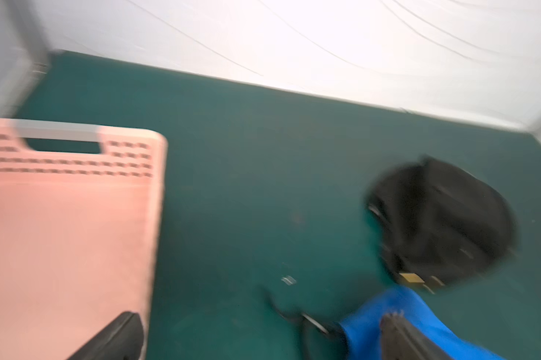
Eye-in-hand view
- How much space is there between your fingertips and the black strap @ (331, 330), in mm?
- ~222 millimeters
